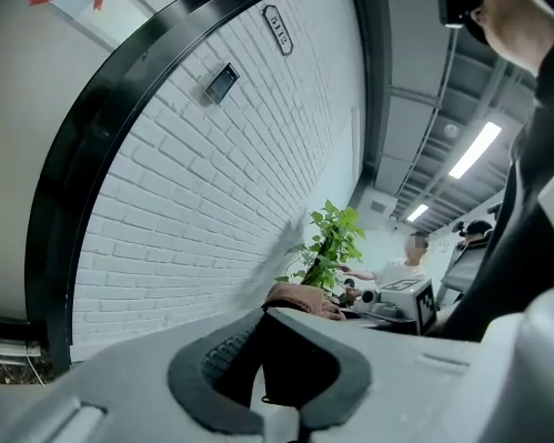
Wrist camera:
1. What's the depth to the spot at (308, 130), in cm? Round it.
Looks like 113cm.
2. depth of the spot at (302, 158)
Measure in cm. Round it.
122cm from the camera.
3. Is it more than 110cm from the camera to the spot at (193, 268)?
Nope
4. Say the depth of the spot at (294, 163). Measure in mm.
I'd estimate 1159mm.
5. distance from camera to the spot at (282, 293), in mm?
Its depth is about 152mm.
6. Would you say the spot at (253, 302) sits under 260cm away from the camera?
Yep
